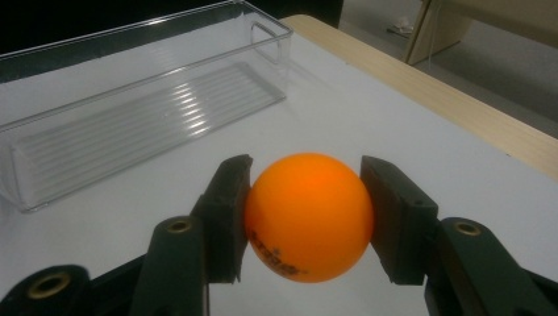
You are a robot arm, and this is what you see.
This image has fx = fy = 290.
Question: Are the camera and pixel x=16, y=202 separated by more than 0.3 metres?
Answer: no

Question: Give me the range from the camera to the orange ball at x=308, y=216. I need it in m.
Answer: That's 0.074 metres.

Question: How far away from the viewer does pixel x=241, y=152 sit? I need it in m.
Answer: Maybe 0.259 metres.

